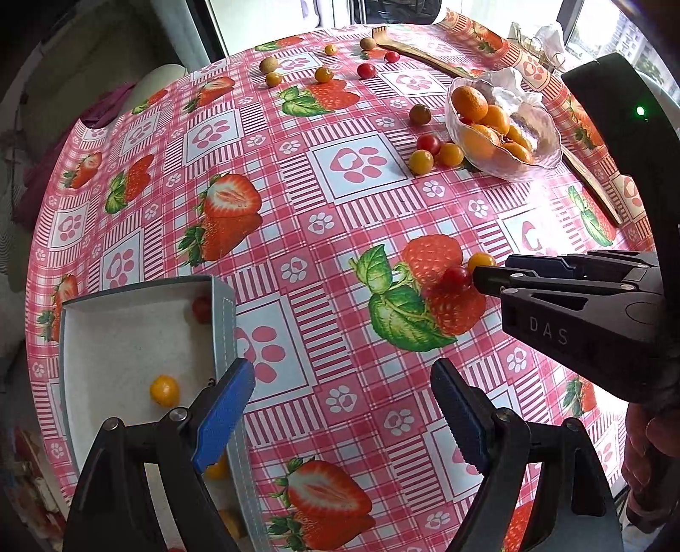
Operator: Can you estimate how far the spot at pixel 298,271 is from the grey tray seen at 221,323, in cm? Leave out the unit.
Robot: 6.6
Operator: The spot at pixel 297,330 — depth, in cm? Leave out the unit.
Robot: 17.4
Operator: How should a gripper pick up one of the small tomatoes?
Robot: Close on it slowly and gently, because squeezing too hard could split its skin.
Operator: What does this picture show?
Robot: A table with a red and white strawberry-patterned cloth holds scattered cherry tomatoes, a bowl of orange fruit and a grey tray, with black grippers in the foreground and at the right.
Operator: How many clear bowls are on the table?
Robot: Just one
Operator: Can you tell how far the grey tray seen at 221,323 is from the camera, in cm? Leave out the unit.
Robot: 14.8
